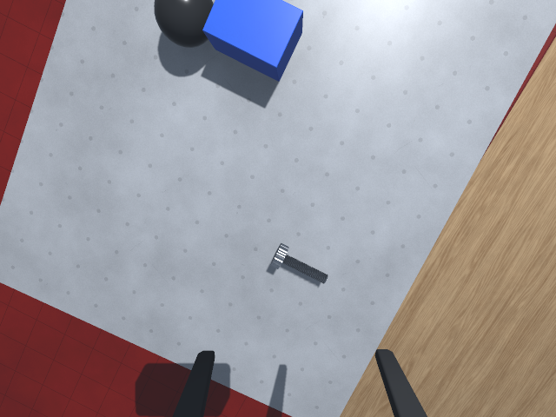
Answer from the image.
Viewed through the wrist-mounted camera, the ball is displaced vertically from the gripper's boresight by 5 in up.
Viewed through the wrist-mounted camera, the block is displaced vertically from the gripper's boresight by 4 in up.
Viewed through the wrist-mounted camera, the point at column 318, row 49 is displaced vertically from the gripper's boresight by 4 in up.
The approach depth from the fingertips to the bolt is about 4 in.
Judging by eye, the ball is 8 in from the camera.
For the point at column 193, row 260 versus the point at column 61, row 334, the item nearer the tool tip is the point at column 193, row 260.
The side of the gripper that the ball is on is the left.
